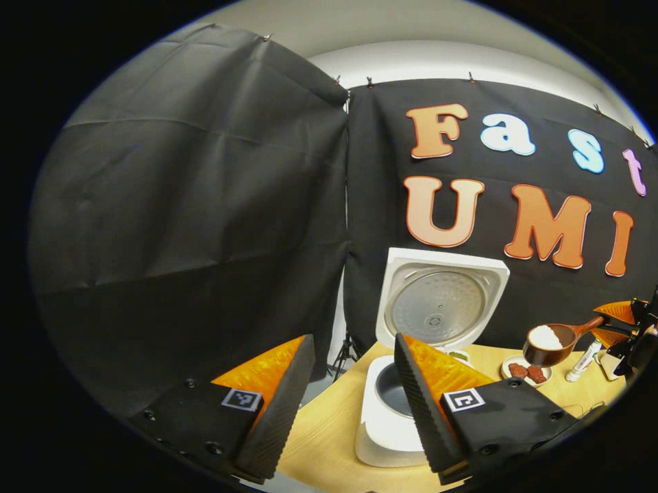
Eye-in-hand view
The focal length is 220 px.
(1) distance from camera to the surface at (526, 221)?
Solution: 56.2 cm
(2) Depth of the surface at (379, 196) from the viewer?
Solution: 101.5 cm
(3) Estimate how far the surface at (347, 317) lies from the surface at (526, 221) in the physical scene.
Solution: 103.3 cm
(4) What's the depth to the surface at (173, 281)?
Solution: 41.5 cm
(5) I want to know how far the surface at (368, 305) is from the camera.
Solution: 109.4 cm
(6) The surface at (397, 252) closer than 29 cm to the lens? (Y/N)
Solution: N
